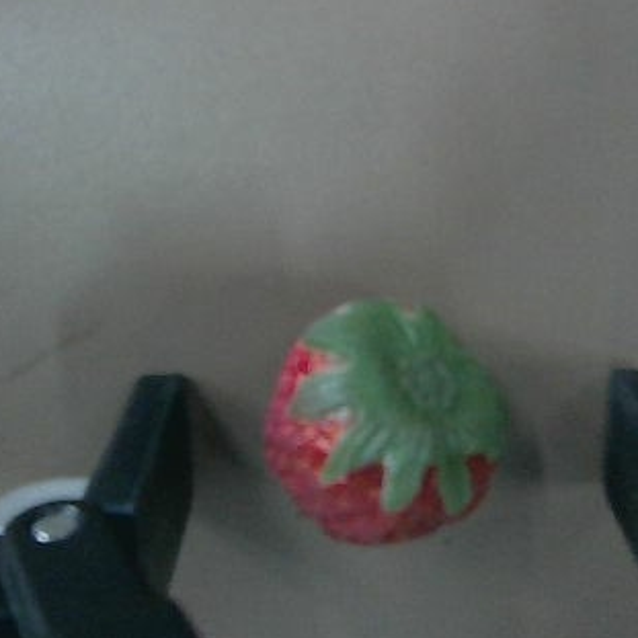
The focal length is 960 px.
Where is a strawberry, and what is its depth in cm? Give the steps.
Position in the image: (384, 431)
Opposite edges: (302, 339), (461, 517)
Apparent size = sqrt((461 - 302)**2 + (517 - 339)**2) = 239 px
Physical size ~ 3.2 cm
Distance = focal length * physical size / apparent size = 960 * 3.2 / 239 = 12.9 cm
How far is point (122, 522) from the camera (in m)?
0.112
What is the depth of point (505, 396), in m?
0.147
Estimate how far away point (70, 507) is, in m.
0.110
